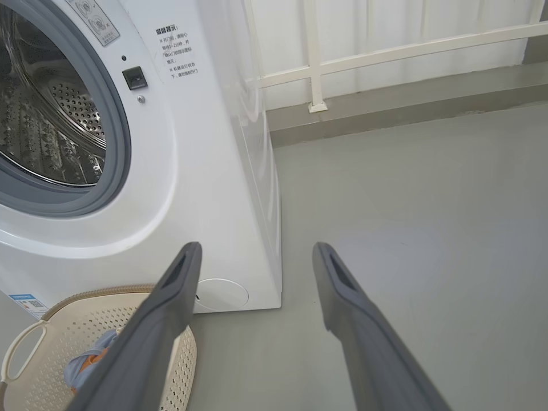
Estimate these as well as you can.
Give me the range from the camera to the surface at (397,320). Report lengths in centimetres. 49.8 centimetres.
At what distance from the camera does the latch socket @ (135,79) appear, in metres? 0.292 metres.
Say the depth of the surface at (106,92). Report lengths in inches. 11.7 inches.
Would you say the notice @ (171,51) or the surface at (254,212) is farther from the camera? The surface at (254,212).
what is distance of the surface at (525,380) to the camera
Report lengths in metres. 0.400 metres.
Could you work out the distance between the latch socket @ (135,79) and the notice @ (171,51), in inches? 2.4 inches.
